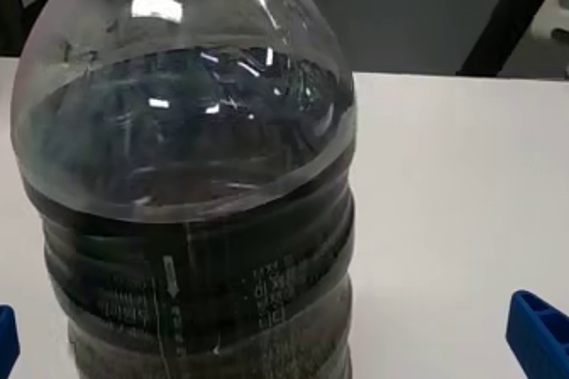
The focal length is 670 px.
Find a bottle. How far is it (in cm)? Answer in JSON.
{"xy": [185, 146], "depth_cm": 10.8}
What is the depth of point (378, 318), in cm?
24.4
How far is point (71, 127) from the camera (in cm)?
11.2
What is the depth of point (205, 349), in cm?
12.5
